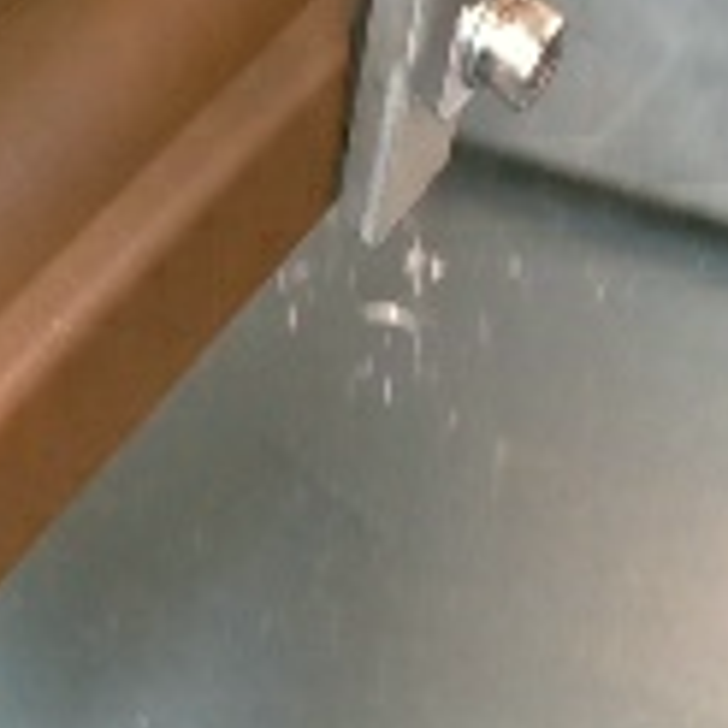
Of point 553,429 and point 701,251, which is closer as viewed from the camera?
point 553,429

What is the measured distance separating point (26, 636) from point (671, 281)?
17.1 cm

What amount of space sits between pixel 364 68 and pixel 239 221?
2.3cm

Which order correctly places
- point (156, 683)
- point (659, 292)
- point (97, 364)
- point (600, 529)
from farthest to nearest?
1. point (659, 292)
2. point (600, 529)
3. point (156, 683)
4. point (97, 364)

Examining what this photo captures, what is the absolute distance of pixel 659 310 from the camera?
9.79 inches

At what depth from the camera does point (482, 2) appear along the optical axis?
0.120m

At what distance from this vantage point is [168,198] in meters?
0.112

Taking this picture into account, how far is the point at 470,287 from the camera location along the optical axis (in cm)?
24.5

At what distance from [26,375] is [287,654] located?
4.39 inches

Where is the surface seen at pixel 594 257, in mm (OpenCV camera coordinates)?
(58, -21, 253)

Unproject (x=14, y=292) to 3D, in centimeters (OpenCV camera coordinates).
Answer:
(-4.1, -0.6, 10.5)

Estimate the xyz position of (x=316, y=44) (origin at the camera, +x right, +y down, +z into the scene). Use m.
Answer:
(-0.006, -0.033, 0.125)

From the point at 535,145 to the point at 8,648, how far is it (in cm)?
15.9

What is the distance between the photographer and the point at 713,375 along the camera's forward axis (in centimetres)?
24.2

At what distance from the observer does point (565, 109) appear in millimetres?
247

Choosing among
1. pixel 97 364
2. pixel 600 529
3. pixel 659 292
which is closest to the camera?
pixel 97 364

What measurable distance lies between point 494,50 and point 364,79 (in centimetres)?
1.7

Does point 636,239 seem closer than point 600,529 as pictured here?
No

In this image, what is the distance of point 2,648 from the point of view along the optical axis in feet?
0.636

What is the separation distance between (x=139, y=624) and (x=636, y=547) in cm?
11.0

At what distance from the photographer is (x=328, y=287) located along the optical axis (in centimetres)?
24.0

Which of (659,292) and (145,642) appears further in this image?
(659,292)

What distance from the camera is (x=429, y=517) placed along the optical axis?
0.219m
